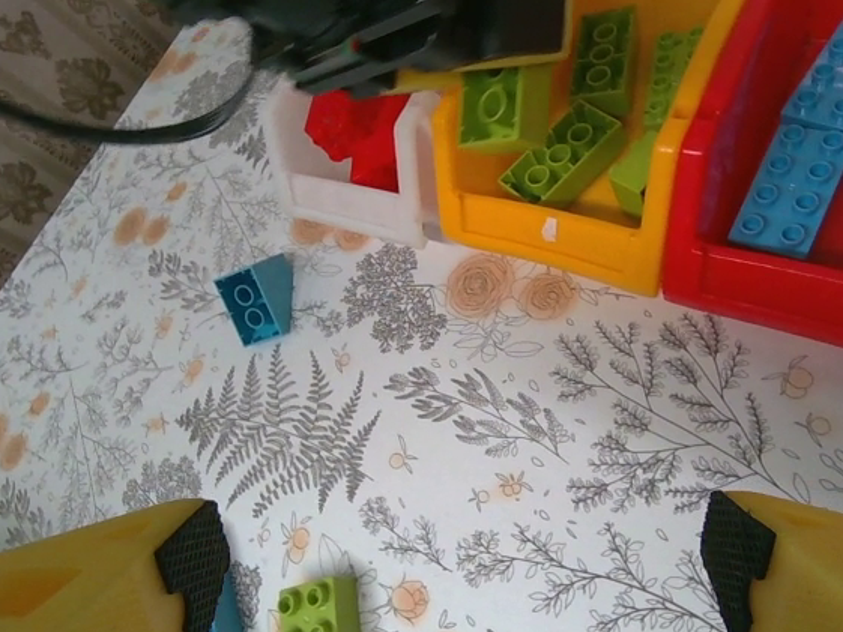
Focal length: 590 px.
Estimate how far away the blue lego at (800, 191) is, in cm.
24.2
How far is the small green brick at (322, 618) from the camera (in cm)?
27.2
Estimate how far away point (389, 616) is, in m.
0.27
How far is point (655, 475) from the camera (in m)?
0.25
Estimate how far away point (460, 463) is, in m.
0.29
